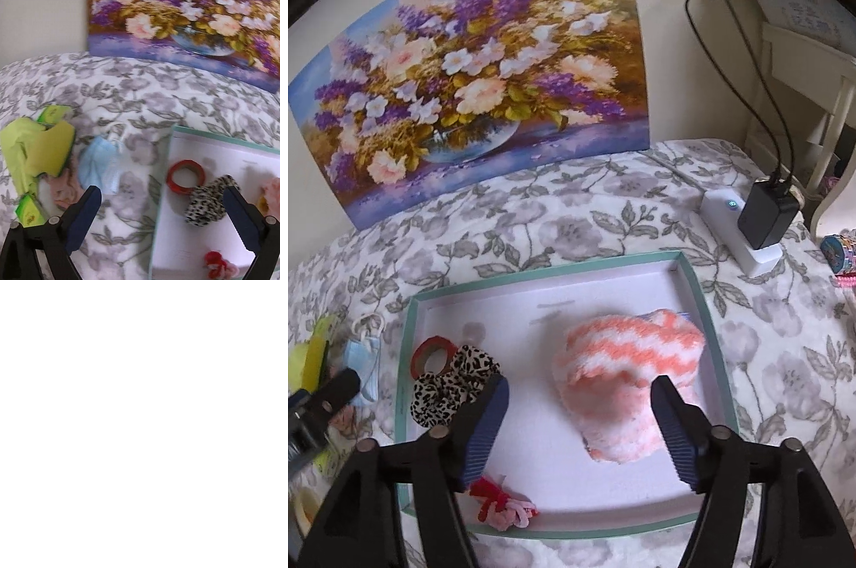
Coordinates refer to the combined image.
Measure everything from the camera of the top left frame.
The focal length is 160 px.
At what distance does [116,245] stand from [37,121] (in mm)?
262

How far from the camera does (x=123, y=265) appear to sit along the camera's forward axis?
0.549 ft

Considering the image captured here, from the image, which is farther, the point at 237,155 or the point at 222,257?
the point at 237,155

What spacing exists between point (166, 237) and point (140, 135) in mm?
169

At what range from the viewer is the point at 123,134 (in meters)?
0.270

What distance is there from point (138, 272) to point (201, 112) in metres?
0.301

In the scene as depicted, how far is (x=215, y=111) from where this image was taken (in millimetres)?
296

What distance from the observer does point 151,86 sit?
33.3 cm

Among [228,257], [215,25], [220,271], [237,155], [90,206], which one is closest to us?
[90,206]

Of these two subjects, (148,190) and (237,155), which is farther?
(237,155)

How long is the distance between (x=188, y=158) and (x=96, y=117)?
7.12 inches

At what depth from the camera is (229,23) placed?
256 mm

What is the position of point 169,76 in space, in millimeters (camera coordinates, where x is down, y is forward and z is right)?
(-155, 354, 68)

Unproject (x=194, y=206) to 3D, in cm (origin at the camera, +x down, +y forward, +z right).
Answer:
(7.9, 16.5, 6.3)

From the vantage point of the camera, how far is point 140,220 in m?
0.202

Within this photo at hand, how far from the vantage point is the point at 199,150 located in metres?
0.252

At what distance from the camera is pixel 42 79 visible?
36.4cm

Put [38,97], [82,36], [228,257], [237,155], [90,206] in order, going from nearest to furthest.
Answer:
1. [90,206]
2. [228,257]
3. [237,155]
4. [38,97]
5. [82,36]

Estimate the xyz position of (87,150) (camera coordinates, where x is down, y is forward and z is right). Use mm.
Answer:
(15, 227, -80)

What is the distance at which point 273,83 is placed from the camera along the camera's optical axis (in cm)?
32.7

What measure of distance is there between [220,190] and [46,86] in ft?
1.472

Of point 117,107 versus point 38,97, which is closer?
point 117,107

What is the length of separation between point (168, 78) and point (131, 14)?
0.197m
